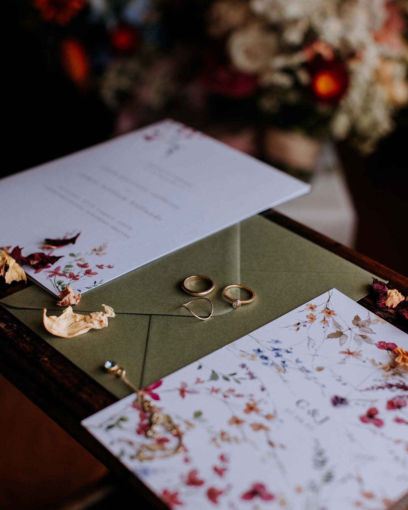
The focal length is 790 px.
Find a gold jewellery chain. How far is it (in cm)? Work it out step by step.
Location: (153, 421)
Edges: (114, 361), (170, 455)
Apparent span = sqrt((170 - 114)**2 + (455 - 361)**2) = 109 px
Actual span ~ 5.3 cm
Depth = focal length * actual span / apparent span = 790 * 5.3 / 109 = 38.4 cm
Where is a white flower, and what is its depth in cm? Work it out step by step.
Location: (252, 48)
Edges: (231, 59), (276, 35)
Apparent span = sqrt((276 - 231)**2 + (59 - 35)**2) = 51 px
Actual span ~ 5.5 cm
Depth = focal length * actual span / apparent span = 790 * 5.5 / 51 = 85.2 cm
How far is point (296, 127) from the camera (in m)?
0.883
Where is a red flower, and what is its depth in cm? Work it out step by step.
Location: (75, 60)
Edges: (67, 37), (82, 84)
Apparent span = sqrt((82 - 67)**2 + (84 - 37)**2) = 49 px
Actual span ~ 6.1 cm
Depth = focal length * actual span / apparent span = 790 * 6.1 / 49 = 98.3 cm
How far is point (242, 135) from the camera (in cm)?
97.2
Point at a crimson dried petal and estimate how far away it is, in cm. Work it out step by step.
Location: (34, 258)
Edges: (10, 255), (55, 261)
Apparent span = sqrt((55 - 10)**2 + (261 - 255)**2) = 45 px
Actual span ~ 2.8 cm
Depth = focal length * actual span / apparent span = 790 * 2.8 / 45 = 49.2 cm
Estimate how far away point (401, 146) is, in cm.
133.4
